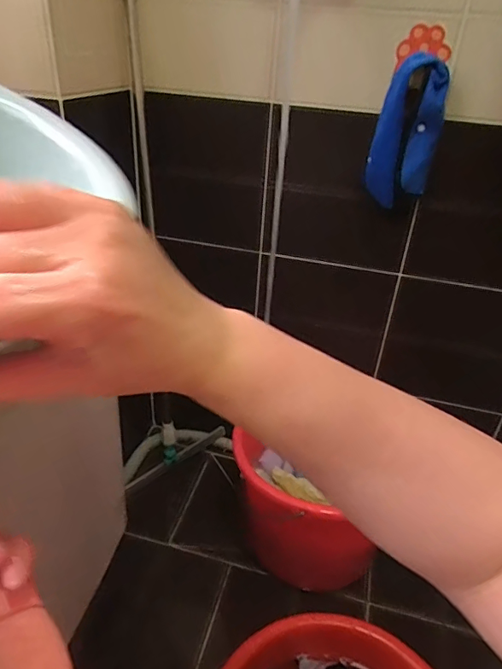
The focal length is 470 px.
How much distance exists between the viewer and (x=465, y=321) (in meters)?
1.041

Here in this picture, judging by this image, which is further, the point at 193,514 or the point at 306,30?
the point at 193,514

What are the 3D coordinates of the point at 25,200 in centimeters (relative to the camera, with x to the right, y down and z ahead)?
(-8.4, -5.0, 17.6)

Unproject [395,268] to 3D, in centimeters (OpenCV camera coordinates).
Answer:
(29.8, -13.6, 97.9)

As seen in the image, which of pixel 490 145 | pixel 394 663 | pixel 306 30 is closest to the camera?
pixel 394 663

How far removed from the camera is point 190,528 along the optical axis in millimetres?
1127

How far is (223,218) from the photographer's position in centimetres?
106.8

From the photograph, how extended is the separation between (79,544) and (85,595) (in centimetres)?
8.3

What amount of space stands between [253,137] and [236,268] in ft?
0.935

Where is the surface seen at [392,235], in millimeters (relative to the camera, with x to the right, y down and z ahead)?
(279, -195, 939)

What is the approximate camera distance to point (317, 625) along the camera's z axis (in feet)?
2.203

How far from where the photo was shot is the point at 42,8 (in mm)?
681

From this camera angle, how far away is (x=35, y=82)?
730 mm

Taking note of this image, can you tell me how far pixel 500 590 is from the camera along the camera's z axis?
25.0cm

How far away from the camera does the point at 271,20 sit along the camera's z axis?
822mm

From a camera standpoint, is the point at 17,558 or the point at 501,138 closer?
the point at 17,558

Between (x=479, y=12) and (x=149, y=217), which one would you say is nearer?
(x=479, y=12)

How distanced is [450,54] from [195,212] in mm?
583

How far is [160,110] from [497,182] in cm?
71.6

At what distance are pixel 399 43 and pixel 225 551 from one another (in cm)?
109.3

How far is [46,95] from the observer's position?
0.738 m

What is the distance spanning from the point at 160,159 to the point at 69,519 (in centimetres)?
76.1

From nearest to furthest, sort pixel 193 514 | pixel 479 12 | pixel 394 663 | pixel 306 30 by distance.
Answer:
pixel 394 663, pixel 479 12, pixel 306 30, pixel 193 514
